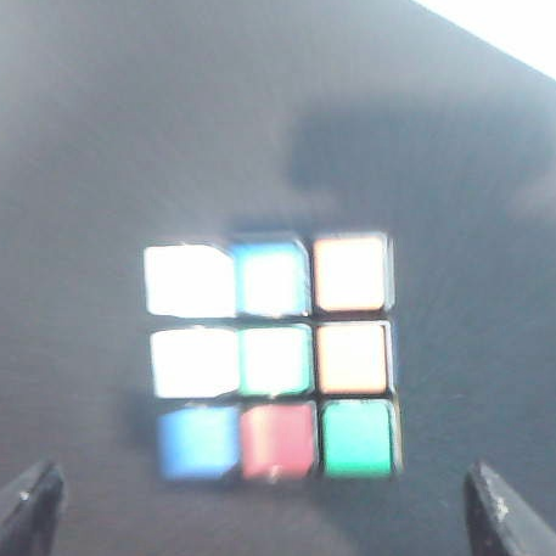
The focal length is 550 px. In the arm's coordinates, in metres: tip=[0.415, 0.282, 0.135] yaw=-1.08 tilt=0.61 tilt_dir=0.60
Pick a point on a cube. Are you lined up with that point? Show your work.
Cube: at (273, 357)
Going straight down, the gripper lands at: (297, 424)
Offset right in the picture ~ -0.007 m
Offset up in the picture ~ 0.017 m
Picture right, in the arm's axes = (cos(yaw), sin(yaw)) = (cos(-1.08), sin(-1.08)) = (0.471, -0.882)
Picture up, in the arm's axes = (-sin(yaw), cos(yaw)) = (0.882, 0.471)
Move = offset right * picture right + offset up * picture up = -0.007 * (0.471, -0.882) + 0.017 * (0.882, 0.471) = (0.012, 0.014) m
Goal = tip + move = (0.415, 0.282) + (0.012, 0.014) = (0.427, 0.296) m
Length of the move = sqrt(0.012**2 + 0.014**2) = 0.018 m
Lined up (within 0.02 m)? 0.018 < 0.02, so yes
